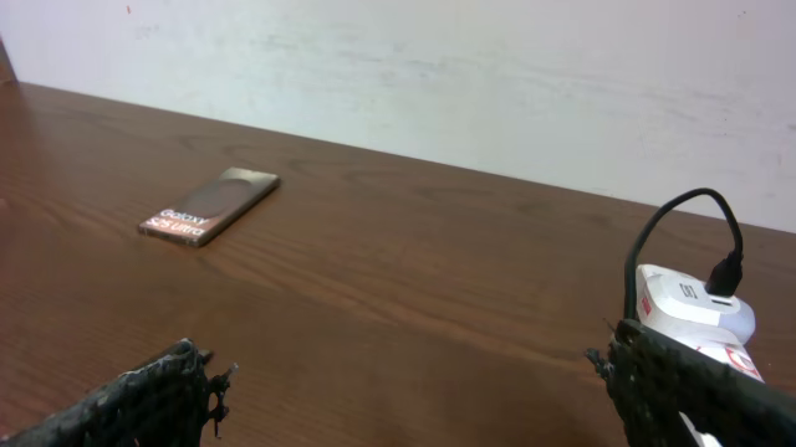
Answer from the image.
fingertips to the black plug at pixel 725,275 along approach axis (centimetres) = 17.9
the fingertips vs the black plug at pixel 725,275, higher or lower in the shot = lower
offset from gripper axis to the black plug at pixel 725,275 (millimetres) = right: 241 / down: 86
